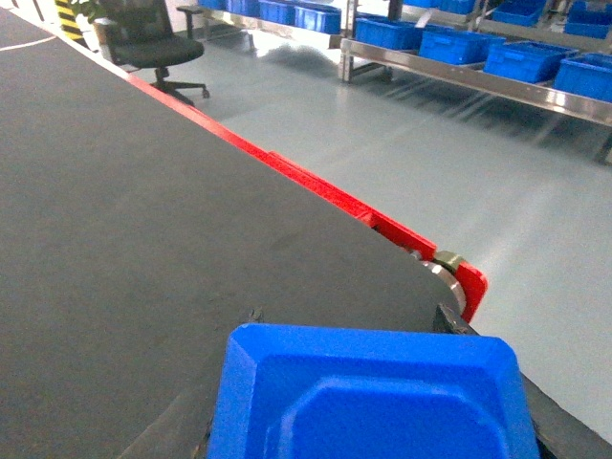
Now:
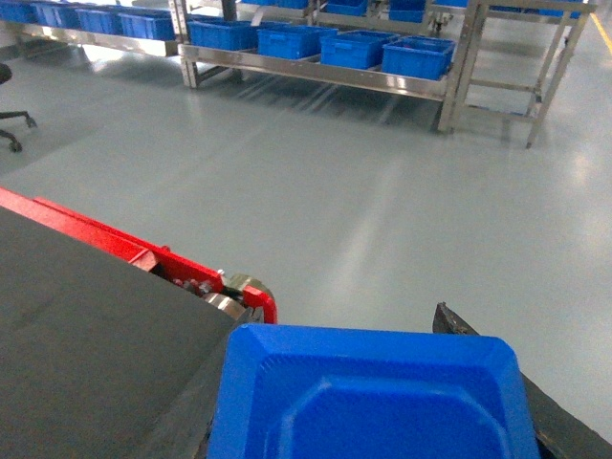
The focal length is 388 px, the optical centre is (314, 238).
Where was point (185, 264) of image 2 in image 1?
[402, 231]
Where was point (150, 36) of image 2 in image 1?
[318, 29]
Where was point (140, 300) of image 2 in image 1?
[368, 251]
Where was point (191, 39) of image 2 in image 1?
[355, 35]
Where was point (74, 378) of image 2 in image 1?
[324, 298]
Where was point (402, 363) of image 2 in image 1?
on the gripper
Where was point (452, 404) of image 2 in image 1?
on the gripper
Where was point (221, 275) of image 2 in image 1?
[434, 247]
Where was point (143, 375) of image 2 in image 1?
[378, 311]
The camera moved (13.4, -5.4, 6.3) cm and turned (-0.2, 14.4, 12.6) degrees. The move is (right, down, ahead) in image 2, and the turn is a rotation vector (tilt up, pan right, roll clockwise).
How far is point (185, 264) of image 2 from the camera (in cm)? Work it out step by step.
Match in image 1: (402, 231)
Lens distortion: small
With the camera's turn undone = (402, 231) rotated by (0.2, -14.4, -12.6) degrees = (300, 222)
Disparity in x = 300 − 185 = 115 px
Pixels from centre = 300 − 314 = -14 px
Depth = (focal length × move right − pixels from centre × move ahead) / disparity = (388 × 13.4 − (-14) × 6.3) / 115 = (5199.2 − (-88.2)) / 115 = 5287.4 / 115 = 46.0 cm
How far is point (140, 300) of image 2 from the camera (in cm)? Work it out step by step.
Match in image 1: (368, 251)
Lens distortion: small
With the camera's turn undone = (368, 251) rotated by (0.2, -14.4, -12.6) degrees = (272, 248)
Disparity in x = 272 − 140 = 132 px
Pixels from centre = 272 − 314 = -42 px
Depth = (focal length × move right − pixels from centre × move ahead) / disparity = (388 × 13.4 − (-42) × 6.3) / 132 = (5199.2 − (-264.6)) / 132 = 5463.8 / 132 = 41.4 cm
